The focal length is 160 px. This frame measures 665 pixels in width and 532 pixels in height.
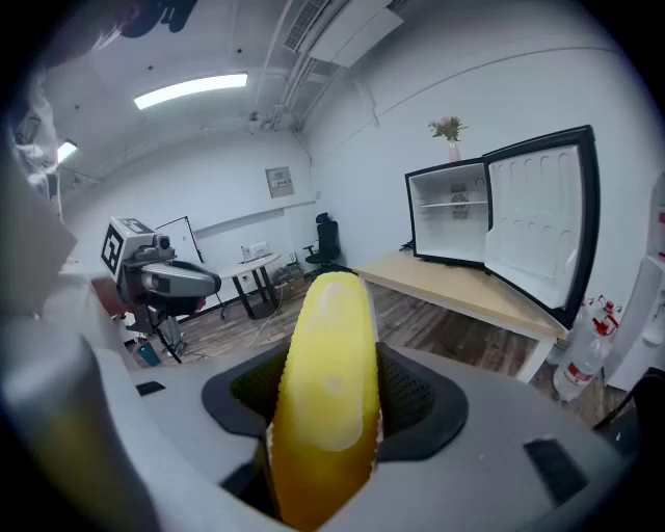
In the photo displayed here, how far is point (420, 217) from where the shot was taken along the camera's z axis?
2.574ft

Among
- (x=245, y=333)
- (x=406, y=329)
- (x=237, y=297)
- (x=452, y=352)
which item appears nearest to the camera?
(x=452, y=352)

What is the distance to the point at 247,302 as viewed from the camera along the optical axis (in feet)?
6.638

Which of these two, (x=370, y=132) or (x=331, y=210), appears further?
(x=331, y=210)

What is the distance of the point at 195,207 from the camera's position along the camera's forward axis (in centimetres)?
197.4

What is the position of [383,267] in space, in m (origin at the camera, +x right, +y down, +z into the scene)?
(0.287, 0.008, 0.880)

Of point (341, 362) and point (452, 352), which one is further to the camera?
point (452, 352)

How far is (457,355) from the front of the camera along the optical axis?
0.895 metres

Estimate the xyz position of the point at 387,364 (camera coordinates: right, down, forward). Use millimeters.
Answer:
(28, 53, 74)

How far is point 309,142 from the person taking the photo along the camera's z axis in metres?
2.571

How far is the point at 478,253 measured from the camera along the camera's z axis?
62.9 centimetres

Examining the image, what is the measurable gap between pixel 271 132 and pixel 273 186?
110.8 centimetres

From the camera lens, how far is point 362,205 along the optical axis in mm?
2103

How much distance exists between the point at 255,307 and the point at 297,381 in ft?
8.643

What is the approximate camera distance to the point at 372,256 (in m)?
2.290

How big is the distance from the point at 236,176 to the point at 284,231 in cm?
130.6

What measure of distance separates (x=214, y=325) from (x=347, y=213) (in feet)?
8.916
